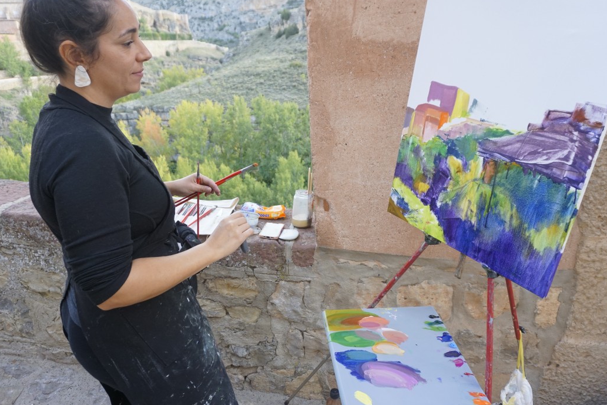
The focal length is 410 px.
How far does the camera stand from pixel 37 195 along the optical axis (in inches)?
34.2

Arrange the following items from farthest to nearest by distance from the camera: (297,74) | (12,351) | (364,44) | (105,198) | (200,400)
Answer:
(297,74) → (12,351) → (364,44) → (200,400) → (105,198)

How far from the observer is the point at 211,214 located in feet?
6.58

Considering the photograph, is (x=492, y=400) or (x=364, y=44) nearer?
(x=364, y=44)

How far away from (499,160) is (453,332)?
100 centimetres

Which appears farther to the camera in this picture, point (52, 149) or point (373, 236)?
point (373, 236)

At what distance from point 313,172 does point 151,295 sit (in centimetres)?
90

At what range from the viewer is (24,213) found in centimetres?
190

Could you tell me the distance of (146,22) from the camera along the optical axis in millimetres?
24501

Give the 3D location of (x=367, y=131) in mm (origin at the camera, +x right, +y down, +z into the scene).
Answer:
(246, -270, 1554)

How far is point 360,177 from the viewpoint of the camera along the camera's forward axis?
5.33 ft

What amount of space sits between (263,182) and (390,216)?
360cm

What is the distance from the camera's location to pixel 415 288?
173 centimetres

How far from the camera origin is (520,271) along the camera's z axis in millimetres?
1004

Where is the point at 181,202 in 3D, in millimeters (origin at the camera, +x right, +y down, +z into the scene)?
(-410, 0, 1377)

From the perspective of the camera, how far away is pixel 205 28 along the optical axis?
3462 cm

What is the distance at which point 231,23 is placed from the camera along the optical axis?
1343 inches

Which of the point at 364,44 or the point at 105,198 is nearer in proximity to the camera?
the point at 105,198

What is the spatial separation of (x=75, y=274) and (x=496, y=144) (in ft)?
3.34

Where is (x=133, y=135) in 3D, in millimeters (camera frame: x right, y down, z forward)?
(-3687, -1452, 8901)

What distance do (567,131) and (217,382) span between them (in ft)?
3.68

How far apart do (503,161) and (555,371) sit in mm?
1166

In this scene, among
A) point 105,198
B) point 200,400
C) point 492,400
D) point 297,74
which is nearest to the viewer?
point 105,198
